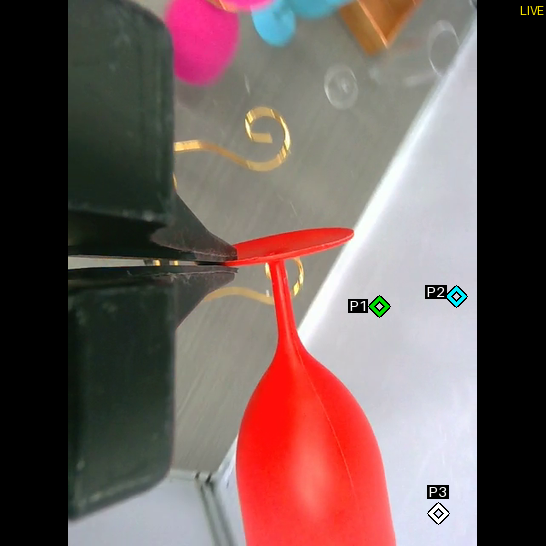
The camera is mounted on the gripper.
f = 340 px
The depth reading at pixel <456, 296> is forty-nine centimetres.
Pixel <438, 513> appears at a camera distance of forty centimetres.
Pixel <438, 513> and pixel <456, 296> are twenty-eight centimetres apart.
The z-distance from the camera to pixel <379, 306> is sixty centimetres.
